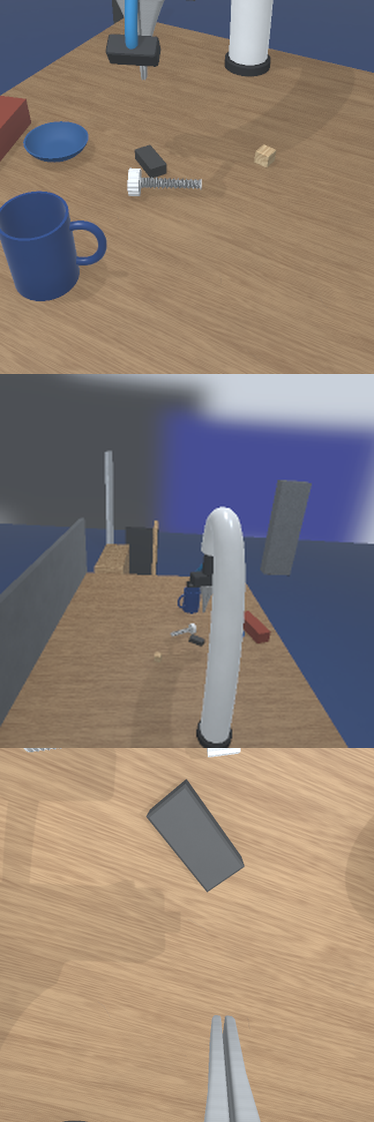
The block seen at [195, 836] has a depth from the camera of 18 centimeters.
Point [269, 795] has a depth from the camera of 19 centimeters.
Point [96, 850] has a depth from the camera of 21 centimeters.
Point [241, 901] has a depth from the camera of 22 centimeters.
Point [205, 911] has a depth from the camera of 23 centimeters.
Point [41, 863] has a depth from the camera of 21 centimeters.
